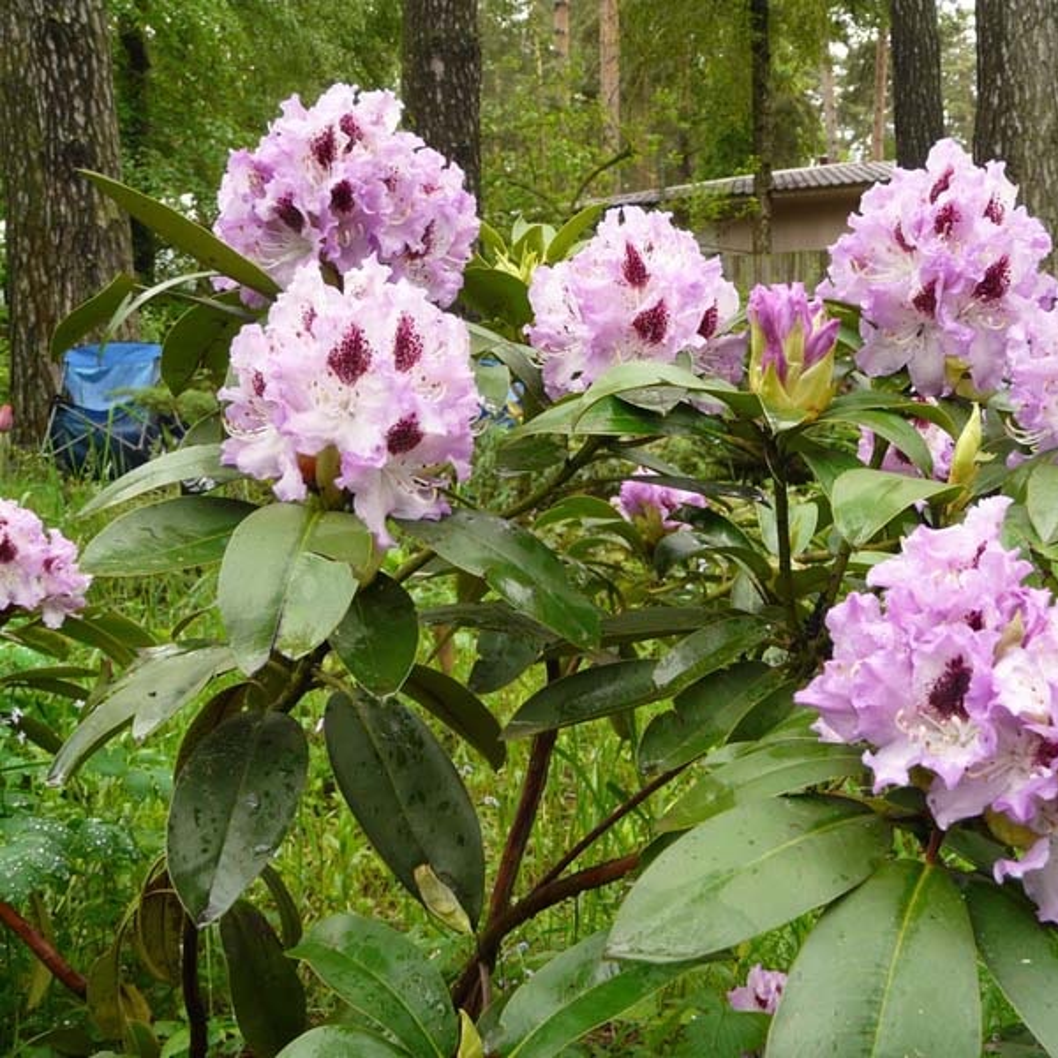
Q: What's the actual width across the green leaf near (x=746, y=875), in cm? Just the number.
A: 4.9
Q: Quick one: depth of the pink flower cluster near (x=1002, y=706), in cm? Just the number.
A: 76.6
